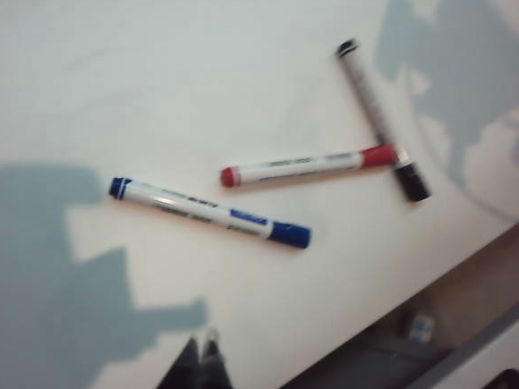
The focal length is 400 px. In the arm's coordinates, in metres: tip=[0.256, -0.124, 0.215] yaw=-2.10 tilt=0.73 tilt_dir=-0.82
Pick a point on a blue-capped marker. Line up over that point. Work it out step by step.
Blue-capped marker: at (182, 205)
Going straight down, the gripper lands at: (154, 299)
Offset right in the image ≈ 0.012 m
Offset up in the image ≈ 0.063 m
Image right, in the arm's axes = (cos(yaw), sin(yaw)) = (cos(-2.10), sin(-2.10)) = (-0.505, -0.863)
Image up, in the arm's axes = (-sin(yaw), cos(yaw)) = (0.863, -0.505)
Move = offset right × image right + offset up × image up = 0.012 × (-0.505, -0.863) + 0.063 × (0.863, -0.505) = (0.048, -0.042) m
New position = tip + move = (0.256, -0.124) + (0.048, -0.042) = (0.304, -0.166) m
Distance to move = √(0.048² + (-0.042)²) = 0.064 m
Lined up already (within 0.02 m)? 0.064 ≥ 0.02, so no
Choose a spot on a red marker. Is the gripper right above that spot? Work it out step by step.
Red marker: at (380, 156)
Going straight down, the gripper lands at: (154, 299)
Offset right in the image ≈ 0.170 m
Offset up in the image ≈ 0.114 m
Image right, in the arm's axes = (cos(yaw), sin(yaw)) = (cos(-2.10), sin(-2.10)) = (-0.505, -0.863)
Image up, in the arm's axes = (-sin(yaw), cos(yaw)) = (0.863, -0.505)
Move = offset right × image right + offset up × image up = 0.170 × (-0.505, -0.863) + 0.114 × (0.863, -0.505) = (0.013, -0.204) m
New position = tip + move = (0.256, -0.124) + (0.013, -0.204) = (0.269, -0.328) m
Distance to move = √(0.013² + (-0.204)²) = 0.204 m
Lined up (within 0.02 m)? 0.204 ≥ 0.02, so no
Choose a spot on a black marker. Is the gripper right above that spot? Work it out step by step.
Black marker: at (412, 183)
Going straight down, the gripper lands at: (154, 299)
Offset right in the image ≈ 0.200 m
Offset up in the image ≈ 0.095 m
Image right, in the arm's axes = (cos(yaw), sin(yaw)) = (cos(-2.10), sin(-2.10)) = (-0.505, -0.863)
Image up, in the arm's axes = (-sin(yaw), cos(yaw)) = (0.863, -0.505)
Move = offset right × image right + offset up × image up = 0.200 × (-0.505, -0.863) + 0.095 × (0.863, -0.505) = (-0.019, -0.221) m
New position = tip + move = (0.256, -0.124) + (-0.019, -0.221) = (0.237, -0.345) m
Distance to move = √((-0.019)² + (-0.221)²) = 0.222 m
Lined up (within 0.02 m)? 0.222 ≥ 0.02, so no
